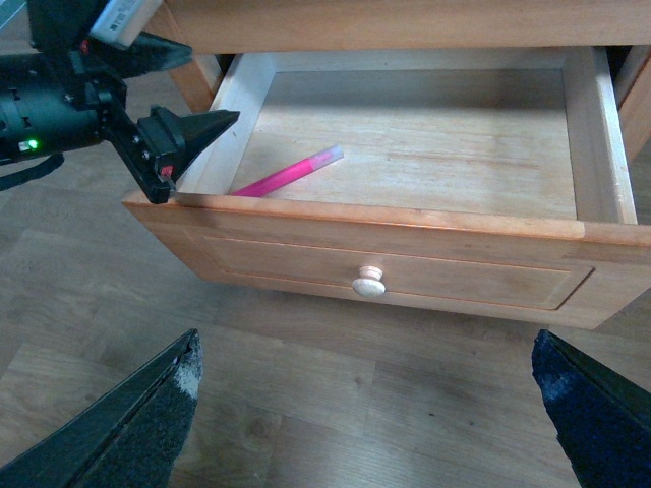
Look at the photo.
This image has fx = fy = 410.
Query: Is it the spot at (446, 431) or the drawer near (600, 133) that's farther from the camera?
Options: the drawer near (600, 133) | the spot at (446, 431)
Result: the spot at (446, 431)
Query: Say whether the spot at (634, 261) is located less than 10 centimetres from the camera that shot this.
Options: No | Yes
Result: No
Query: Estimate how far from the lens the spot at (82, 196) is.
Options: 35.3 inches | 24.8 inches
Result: 35.3 inches
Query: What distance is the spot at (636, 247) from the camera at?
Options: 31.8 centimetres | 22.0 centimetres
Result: 22.0 centimetres
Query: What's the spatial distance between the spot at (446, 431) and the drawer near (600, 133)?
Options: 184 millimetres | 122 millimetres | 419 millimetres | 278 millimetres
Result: 419 millimetres
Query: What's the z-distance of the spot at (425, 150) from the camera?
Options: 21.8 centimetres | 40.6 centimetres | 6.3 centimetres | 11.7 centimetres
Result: 40.6 centimetres
